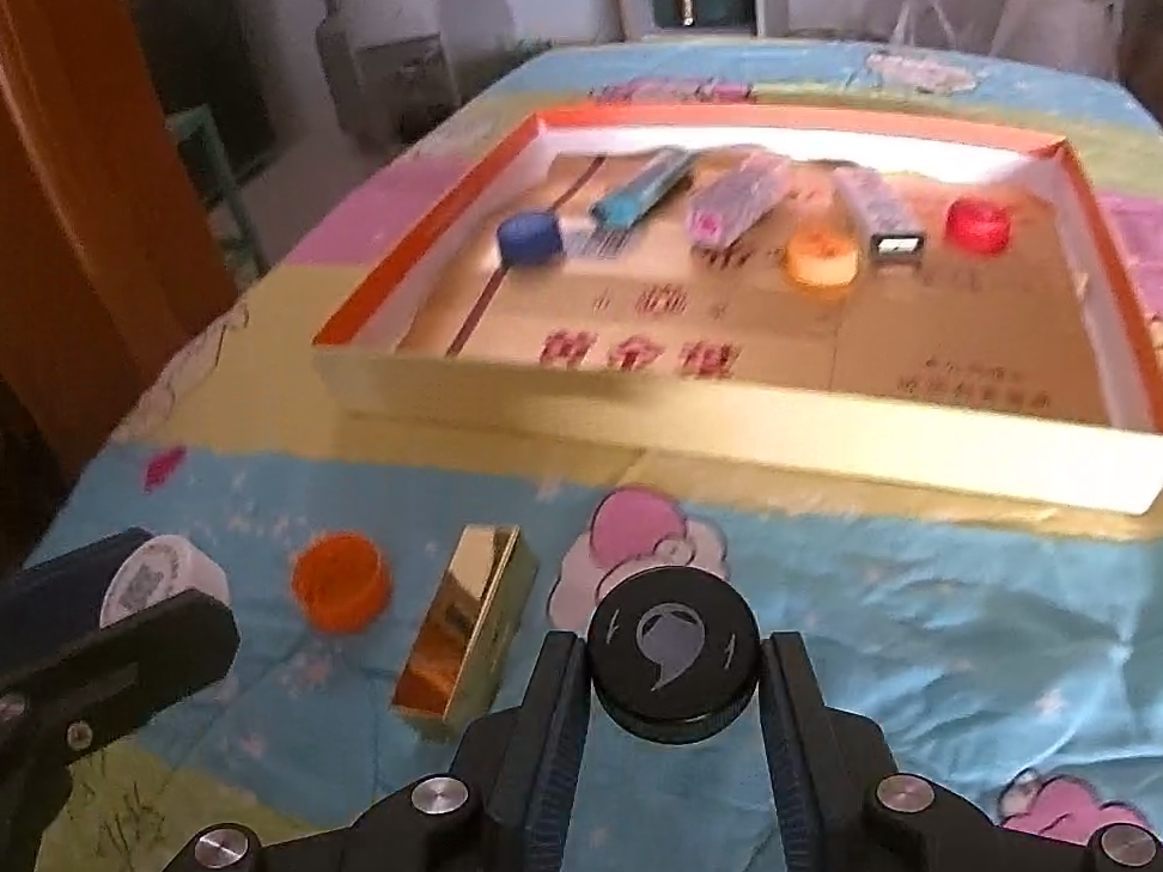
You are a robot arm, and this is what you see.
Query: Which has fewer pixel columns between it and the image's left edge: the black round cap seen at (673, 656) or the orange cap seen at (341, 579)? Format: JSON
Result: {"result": "the orange cap"}
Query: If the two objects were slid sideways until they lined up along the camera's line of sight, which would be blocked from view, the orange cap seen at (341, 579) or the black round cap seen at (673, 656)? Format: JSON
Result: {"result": "the orange cap"}
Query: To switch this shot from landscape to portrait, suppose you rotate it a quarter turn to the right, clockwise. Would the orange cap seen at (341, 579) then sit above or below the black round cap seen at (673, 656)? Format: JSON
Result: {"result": "above"}
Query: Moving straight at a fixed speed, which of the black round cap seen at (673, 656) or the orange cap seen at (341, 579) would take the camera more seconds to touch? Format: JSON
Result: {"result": "the orange cap"}
